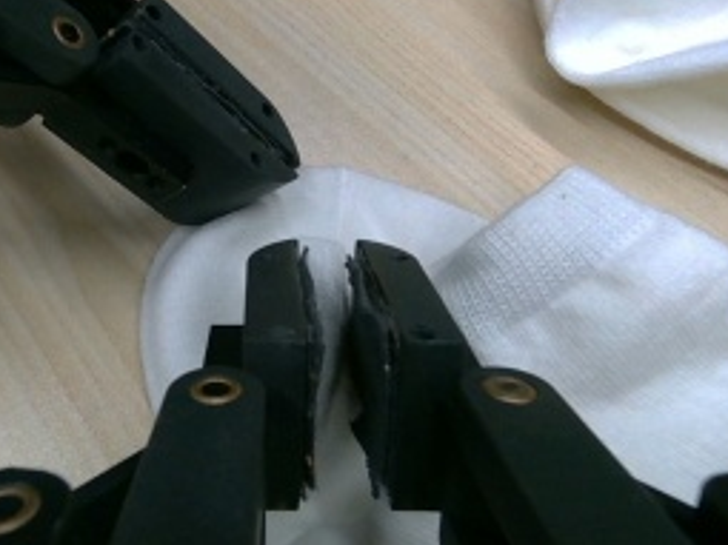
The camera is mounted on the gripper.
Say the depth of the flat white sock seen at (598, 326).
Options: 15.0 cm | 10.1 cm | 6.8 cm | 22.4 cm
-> 10.1 cm
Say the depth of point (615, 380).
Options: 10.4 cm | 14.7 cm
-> 10.4 cm
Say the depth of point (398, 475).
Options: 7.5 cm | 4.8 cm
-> 7.5 cm
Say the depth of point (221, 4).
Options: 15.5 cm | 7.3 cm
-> 15.5 cm
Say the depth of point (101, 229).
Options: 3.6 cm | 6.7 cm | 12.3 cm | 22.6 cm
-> 12.3 cm
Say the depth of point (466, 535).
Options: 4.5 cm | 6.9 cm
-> 6.9 cm
